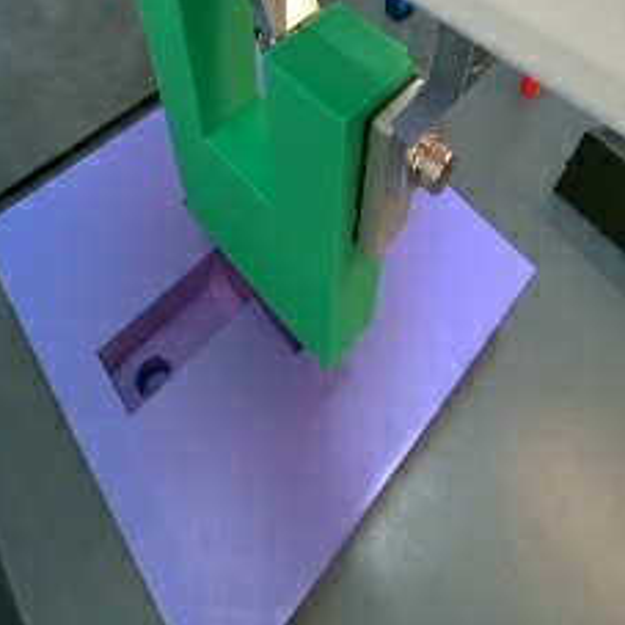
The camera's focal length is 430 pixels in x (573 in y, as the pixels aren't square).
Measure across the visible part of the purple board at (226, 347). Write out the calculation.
Actual size ≈ 23.8 cm
Opposite edges: (23, 201), (391, 466)
Apparent size = √((391 - 23)² + (466 - 201)²) = 453 px
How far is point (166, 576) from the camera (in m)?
0.178
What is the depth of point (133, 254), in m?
0.243
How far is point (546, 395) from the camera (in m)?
0.276
